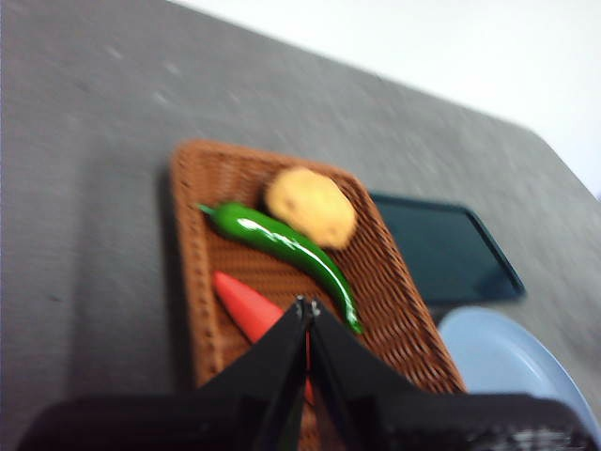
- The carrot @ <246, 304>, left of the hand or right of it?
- Left.
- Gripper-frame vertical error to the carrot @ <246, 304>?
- Down by 8.8 cm.
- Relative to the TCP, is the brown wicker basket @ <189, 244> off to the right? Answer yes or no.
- No.
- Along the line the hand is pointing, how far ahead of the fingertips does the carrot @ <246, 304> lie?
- 15.2 cm.
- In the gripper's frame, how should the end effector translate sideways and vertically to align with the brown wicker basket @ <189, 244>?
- Left by 7.8 cm, down by 3.8 cm.
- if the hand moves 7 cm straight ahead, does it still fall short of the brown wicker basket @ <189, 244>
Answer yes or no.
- Yes.
